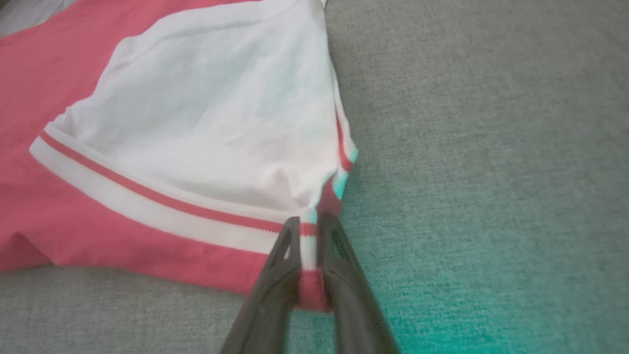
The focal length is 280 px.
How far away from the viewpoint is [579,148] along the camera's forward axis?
10.0 centimetres

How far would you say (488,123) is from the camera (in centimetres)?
11.2

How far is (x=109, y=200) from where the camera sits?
11.5cm

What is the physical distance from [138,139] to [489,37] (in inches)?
6.53

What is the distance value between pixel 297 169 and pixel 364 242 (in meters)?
0.037

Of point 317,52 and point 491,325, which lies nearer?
point 491,325

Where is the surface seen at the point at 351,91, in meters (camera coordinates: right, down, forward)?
(0.017, -0.039, 0.132)

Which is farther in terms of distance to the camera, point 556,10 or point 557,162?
point 556,10

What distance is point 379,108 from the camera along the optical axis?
0.408 feet

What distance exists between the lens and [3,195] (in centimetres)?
12.8

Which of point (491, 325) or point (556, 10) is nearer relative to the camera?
point (491, 325)

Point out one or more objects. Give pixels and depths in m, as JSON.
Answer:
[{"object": "fabric", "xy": [456, 316], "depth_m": 0.083}, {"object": "striped hem", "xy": [170, 208], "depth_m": 0.109}]

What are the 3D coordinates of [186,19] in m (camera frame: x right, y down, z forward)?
(-0.059, -0.073, 0.134)

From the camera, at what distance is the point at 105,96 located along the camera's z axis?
127mm

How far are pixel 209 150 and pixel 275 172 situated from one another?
0.032 meters

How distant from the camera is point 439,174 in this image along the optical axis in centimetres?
10.5

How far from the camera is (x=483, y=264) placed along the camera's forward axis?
0.291 ft

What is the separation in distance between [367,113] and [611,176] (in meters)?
0.088
